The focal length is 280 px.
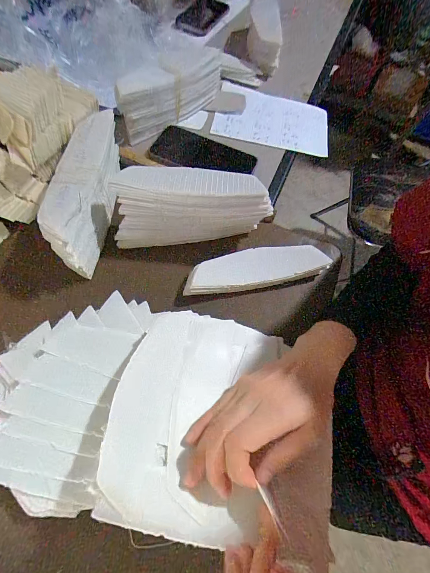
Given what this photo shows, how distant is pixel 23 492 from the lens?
247 millimetres

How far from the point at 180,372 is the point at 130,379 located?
0.158ft

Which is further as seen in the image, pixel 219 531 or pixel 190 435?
pixel 190 435

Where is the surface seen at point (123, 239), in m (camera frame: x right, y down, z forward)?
(-0.119, -0.062, 0.372)

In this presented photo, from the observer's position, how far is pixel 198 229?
1.223 feet

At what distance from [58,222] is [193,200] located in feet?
0.496

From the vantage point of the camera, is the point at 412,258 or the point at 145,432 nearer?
the point at 145,432

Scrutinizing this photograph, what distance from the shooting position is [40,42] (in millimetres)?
443

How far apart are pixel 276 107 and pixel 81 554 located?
70.1cm

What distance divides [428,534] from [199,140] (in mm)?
622

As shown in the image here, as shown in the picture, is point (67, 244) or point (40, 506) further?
point (67, 244)

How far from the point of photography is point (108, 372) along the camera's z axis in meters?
0.294

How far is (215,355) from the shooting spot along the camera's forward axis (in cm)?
30.3

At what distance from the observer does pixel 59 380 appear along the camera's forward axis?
0.926 ft

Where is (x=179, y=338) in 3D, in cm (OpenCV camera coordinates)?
(-3.8, 5.6, 30.3)

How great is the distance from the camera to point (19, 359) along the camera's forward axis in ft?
0.953

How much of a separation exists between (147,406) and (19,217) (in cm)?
30.7

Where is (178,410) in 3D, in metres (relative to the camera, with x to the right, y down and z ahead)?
(-0.034, 0.115, 0.263)

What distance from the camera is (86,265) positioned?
13.58 inches

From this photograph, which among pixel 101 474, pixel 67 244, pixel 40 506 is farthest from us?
pixel 67 244

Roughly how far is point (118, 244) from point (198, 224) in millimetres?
111

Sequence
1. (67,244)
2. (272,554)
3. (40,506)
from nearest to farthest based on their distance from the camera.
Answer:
(272,554)
(40,506)
(67,244)

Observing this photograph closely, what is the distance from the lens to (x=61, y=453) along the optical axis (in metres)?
0.259
